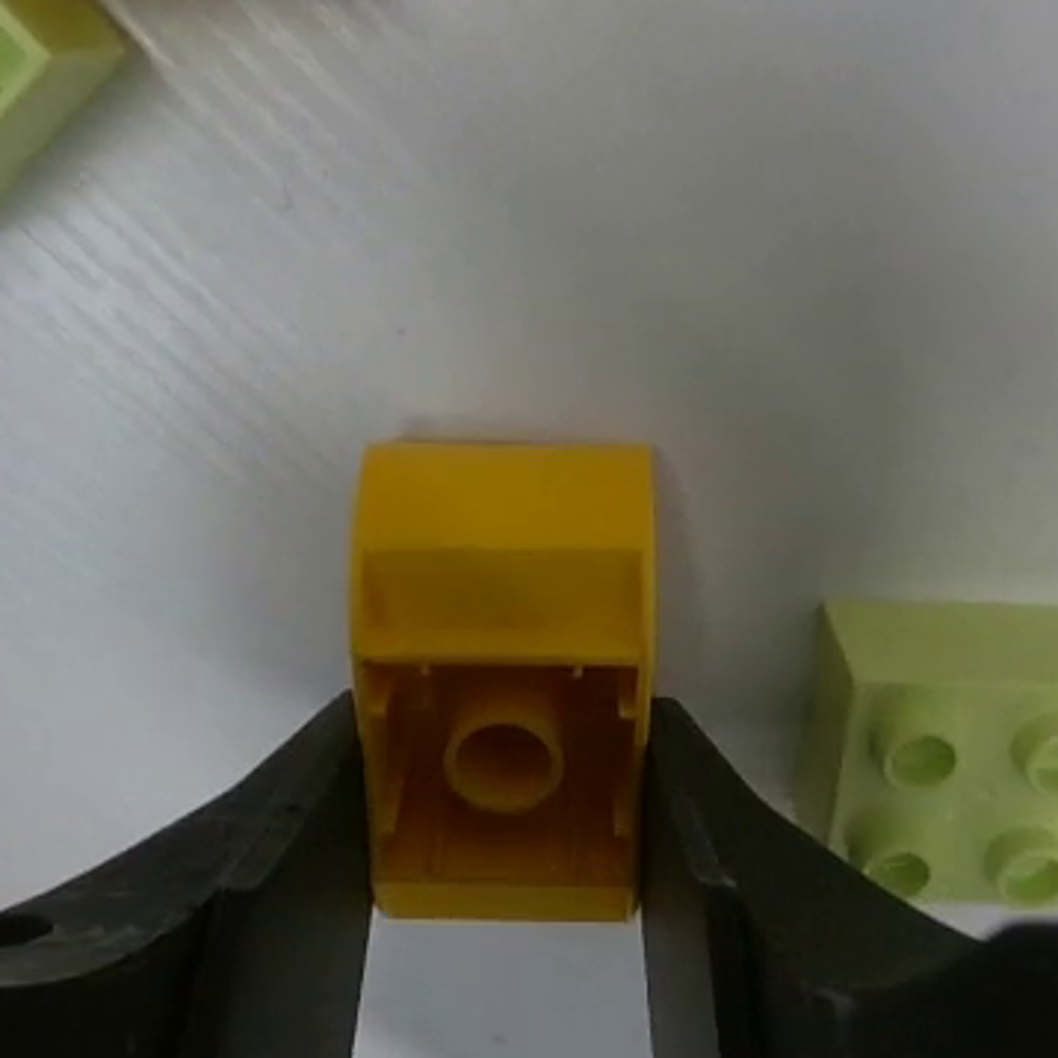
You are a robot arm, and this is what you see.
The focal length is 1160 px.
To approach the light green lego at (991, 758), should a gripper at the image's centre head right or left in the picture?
Right.
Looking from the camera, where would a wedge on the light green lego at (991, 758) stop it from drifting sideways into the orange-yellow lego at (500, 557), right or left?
Left.
